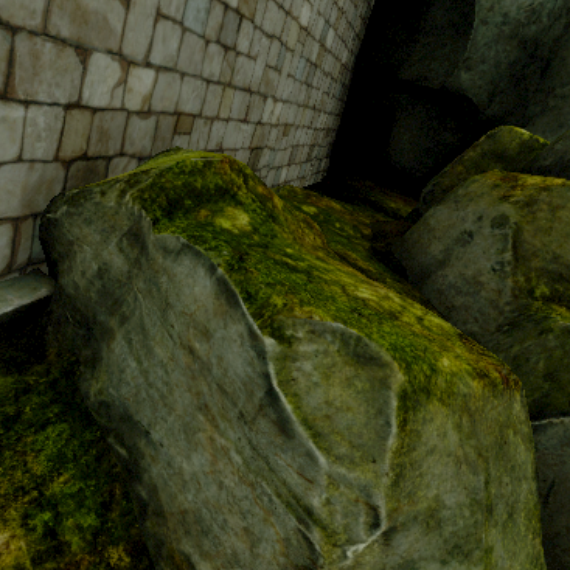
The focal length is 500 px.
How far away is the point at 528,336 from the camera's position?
3603 millimetres

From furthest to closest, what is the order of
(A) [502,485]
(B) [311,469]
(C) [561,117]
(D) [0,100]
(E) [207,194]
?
(C) [561,117] > (E) [207,194] > (D) [0,100] > (A) [502,485] > (B) [311,469]

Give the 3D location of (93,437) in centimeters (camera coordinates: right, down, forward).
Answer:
(-93, 73, 238)

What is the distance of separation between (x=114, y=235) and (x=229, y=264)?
0.93 meters

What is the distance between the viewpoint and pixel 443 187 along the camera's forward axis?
5.74 metres

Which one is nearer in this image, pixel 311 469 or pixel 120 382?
pixel 311 469

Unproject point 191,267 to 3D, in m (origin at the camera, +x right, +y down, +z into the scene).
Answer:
(-0.43, -0.08, 2.20)

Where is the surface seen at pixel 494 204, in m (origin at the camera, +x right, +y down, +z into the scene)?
(1.73, -0.71, 4.44)

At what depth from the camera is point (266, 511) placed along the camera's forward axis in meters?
1.80

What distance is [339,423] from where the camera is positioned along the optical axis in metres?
1.76

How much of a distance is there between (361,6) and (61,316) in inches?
391

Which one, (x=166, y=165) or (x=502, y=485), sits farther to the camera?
(x=166, y=165)

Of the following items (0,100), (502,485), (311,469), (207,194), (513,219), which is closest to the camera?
(311,469)

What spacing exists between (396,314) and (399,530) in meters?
0.98

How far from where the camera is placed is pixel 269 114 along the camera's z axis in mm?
6883

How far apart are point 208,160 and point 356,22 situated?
8.88 m

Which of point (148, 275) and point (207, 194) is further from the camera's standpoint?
point (207, 194)

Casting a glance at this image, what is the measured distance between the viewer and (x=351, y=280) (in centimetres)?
279

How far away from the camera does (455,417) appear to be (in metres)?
2.00

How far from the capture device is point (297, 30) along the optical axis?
21.9 feet

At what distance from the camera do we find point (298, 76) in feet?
25.0

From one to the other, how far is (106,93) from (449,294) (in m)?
3.12

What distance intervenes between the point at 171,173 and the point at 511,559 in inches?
95.4
